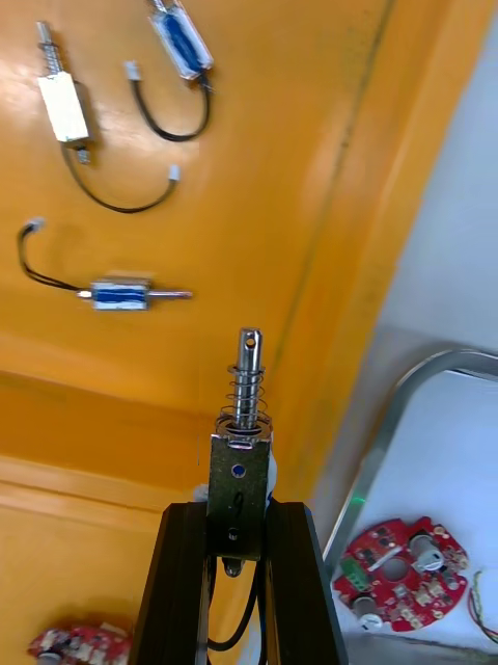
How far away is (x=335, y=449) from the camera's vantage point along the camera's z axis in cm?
26.8

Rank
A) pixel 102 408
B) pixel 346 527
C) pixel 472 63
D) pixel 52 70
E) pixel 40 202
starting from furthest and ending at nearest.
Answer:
pixel 346 527, pixel 102 408, pixel 40 202, pixel 52 70, pixel 472 63

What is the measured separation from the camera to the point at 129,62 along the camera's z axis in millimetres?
194

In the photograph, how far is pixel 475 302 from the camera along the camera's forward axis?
24.0 centimetres

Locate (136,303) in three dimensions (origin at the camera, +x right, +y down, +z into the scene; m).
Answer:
(-0.055, -0.010, 0.220)

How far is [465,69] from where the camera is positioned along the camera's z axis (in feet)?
0.470

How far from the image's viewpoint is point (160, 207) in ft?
0.711

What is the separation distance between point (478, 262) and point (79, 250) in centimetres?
22.6

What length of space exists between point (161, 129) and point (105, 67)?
38mm

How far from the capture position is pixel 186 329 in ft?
0.782

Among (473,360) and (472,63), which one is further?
(473,360)

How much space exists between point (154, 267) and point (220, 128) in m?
0.080

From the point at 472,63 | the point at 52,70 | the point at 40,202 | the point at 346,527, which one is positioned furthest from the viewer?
the point at 346,527

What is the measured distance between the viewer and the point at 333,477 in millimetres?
275

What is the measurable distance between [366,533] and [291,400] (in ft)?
0.463

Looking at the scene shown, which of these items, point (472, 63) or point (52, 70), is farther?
point (52, 70)

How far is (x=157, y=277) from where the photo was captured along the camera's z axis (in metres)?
0.229

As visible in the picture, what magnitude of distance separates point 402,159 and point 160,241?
0.416ft

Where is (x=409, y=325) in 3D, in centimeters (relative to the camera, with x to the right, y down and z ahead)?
(10.2, 0.2, 24.3)

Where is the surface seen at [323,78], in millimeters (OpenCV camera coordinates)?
(42, -121, 200)

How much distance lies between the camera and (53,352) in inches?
9.49

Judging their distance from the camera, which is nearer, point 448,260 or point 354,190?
point 354,190

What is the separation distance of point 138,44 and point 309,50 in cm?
8.3
